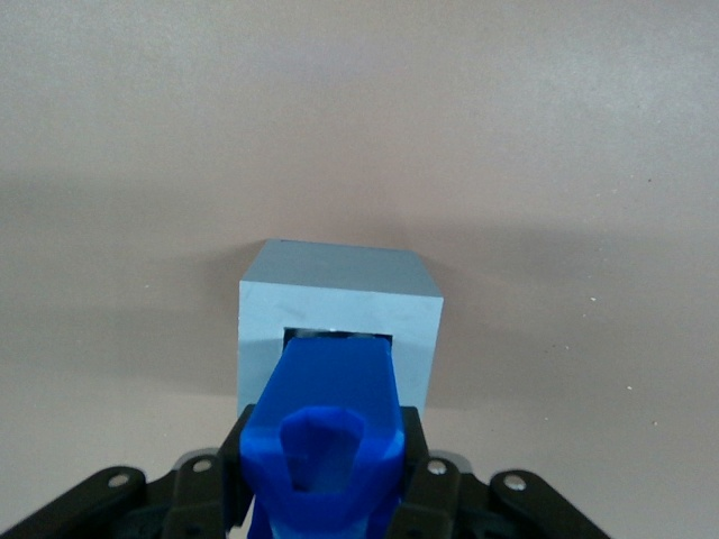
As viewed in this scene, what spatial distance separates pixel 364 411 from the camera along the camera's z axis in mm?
134

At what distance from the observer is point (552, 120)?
0.821 feet

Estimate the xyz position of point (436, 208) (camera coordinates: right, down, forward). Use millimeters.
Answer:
(43, -37, 261)

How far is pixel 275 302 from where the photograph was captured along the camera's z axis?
7.45 inches

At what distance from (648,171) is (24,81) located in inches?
14.10

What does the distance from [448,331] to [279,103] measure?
175 millimetres

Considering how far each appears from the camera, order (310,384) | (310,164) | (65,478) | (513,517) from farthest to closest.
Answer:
1. (65,478)
2. (310,164)
3. (310,384)
4. (513,517)

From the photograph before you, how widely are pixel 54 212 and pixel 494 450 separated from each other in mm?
330

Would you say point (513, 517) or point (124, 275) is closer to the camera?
point (513, 517)

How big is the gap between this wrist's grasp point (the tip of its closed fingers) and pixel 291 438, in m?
0.03

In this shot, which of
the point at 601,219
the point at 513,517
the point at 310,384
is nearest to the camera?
the point at 513,517

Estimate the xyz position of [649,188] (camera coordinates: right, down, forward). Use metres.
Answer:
(0.177, -0.051, 0.266)

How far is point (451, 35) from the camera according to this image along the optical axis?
0.23 metres

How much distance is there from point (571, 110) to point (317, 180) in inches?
6.01

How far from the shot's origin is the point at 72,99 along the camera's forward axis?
0.23 m

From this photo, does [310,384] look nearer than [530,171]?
Yes

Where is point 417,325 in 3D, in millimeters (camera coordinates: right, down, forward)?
(24, 25, 197)

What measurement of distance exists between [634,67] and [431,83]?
0.383 feet

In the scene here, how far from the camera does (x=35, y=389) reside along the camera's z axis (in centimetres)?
28.1

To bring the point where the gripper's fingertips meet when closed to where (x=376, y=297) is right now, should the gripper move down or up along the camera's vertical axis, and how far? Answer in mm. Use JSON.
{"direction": "up", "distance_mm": 41}

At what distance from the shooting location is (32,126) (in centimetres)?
23.4

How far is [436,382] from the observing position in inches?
11.72

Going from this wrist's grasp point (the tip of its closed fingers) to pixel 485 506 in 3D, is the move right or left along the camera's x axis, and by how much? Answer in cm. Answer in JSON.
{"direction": "right", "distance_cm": 3.8}

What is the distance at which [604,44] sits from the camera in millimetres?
239

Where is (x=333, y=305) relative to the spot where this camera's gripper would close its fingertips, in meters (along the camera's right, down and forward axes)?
(-0.004, -0.037, 0.037)

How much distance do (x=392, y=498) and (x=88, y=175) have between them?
0.24 metres

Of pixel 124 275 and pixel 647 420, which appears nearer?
pixel 124 275
